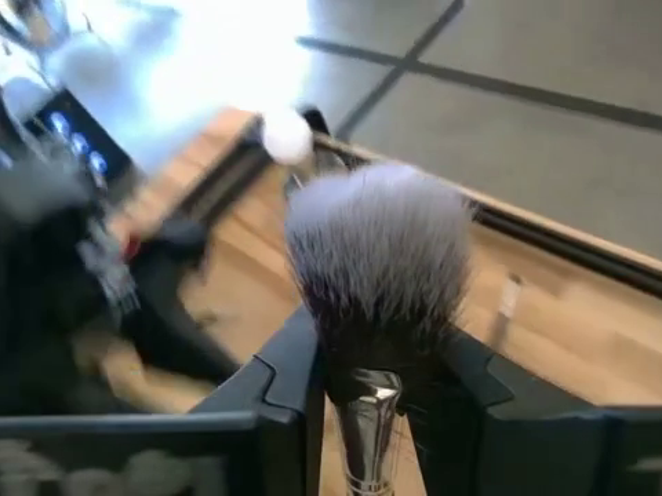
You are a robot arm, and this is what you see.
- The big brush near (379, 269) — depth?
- 7.3 cm
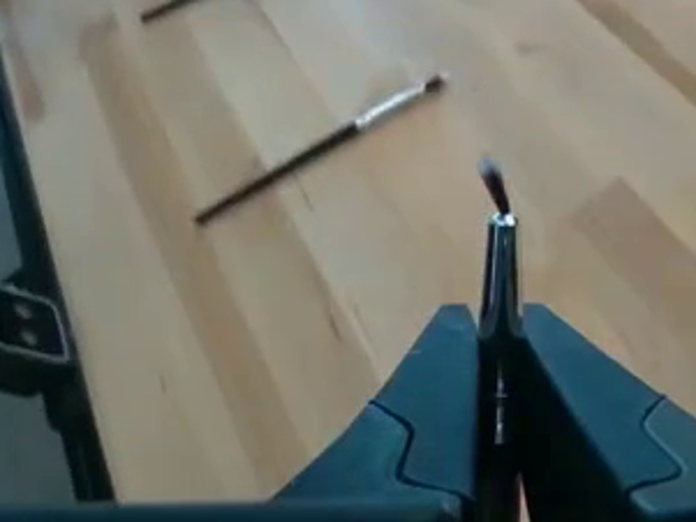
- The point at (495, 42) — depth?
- 36.8 cm
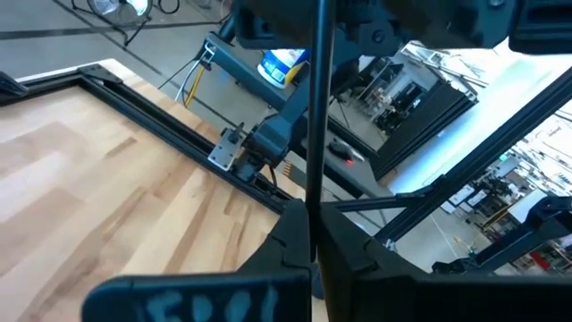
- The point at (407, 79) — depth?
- 439.5 cm
